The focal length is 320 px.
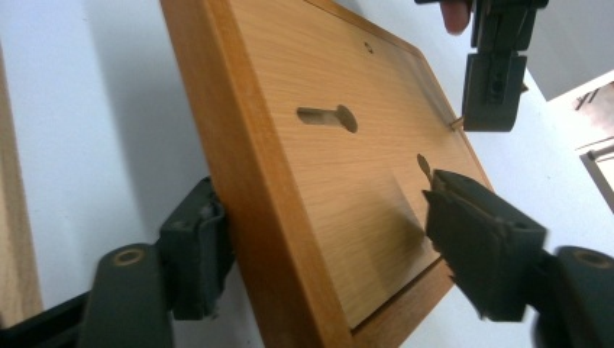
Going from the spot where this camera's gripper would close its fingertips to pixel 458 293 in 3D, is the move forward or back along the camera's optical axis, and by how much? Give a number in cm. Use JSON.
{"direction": "forward", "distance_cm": 5.4}

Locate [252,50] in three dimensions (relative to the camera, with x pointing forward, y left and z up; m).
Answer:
(0.082, 0.014, 0.032)

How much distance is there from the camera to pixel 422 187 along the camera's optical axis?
12.0 cm

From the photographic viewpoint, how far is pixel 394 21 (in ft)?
0.802

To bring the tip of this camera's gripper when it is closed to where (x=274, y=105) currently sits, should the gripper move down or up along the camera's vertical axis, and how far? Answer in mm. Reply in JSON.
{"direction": "up", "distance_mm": 24}

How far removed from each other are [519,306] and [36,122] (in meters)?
0.137

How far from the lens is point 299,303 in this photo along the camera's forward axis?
0.064 meters

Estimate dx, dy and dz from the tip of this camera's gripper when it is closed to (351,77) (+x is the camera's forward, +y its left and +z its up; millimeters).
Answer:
(4, -8, 42)

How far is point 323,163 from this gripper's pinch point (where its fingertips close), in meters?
0.029

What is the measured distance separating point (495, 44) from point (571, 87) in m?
1.615

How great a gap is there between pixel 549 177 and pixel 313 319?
0.335 metres

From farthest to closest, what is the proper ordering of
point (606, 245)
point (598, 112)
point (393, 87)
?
point (598, 112), point (606, 245), point (393, 87)

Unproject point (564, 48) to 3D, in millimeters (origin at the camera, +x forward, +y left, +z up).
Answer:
(1326, -1093, 530)

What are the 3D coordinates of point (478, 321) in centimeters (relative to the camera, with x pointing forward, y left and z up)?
(16.7, -9.2, -7.9)

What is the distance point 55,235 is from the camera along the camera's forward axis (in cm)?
8.7

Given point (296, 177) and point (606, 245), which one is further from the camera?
point (606, 245)

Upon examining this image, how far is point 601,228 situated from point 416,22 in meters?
0.291

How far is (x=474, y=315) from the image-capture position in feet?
0.547

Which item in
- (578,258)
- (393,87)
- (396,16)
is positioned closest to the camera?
(578,258)

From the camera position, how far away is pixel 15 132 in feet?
0.296

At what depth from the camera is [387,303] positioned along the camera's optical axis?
0.266ft

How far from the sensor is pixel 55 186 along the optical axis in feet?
0.298

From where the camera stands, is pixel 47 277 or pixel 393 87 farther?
pixel 393 87

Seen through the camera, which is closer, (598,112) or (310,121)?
(310,121)

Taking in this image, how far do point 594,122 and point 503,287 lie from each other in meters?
3.449

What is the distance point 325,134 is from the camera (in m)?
0.090

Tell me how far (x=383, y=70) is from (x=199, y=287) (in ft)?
0.410
